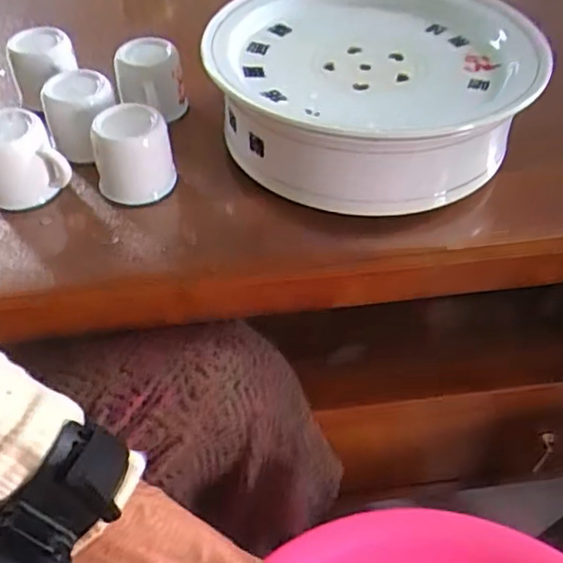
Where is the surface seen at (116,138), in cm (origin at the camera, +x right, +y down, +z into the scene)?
(-10.6, -9.2, 39.7)

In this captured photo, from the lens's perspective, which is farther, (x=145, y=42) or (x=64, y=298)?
(x=145, y=42)

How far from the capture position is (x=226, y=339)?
40.5 centimetres

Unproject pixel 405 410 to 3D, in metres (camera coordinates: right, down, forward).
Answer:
(0.112, 0.117, 0.572)

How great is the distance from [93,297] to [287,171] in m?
0.146

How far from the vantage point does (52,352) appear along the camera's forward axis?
382mm

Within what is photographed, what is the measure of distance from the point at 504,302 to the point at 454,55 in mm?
274

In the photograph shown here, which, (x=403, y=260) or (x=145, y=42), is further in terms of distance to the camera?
(x=145, y=42)

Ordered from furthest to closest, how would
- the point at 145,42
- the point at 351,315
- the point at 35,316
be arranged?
1. the point at 351,315
2. the point at 145,42
3. the point at 35,316

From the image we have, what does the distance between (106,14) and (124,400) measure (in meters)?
0.819

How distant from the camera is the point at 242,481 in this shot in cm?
45.0

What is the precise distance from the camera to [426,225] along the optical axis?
424 mm

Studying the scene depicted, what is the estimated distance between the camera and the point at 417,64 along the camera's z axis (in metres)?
0.451

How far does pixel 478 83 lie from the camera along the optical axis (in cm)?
42.1

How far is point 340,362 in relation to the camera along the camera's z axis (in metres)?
0.580

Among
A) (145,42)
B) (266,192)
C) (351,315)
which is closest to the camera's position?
(266,192)

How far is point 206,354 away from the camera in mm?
393

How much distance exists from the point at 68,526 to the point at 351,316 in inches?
14.18

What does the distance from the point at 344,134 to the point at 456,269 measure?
0.393 ft

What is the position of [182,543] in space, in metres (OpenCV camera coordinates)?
(-0.047, 0.125, 0.296)

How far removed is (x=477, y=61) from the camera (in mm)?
441

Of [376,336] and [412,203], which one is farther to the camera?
[376,336]

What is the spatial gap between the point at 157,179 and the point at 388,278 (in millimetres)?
170
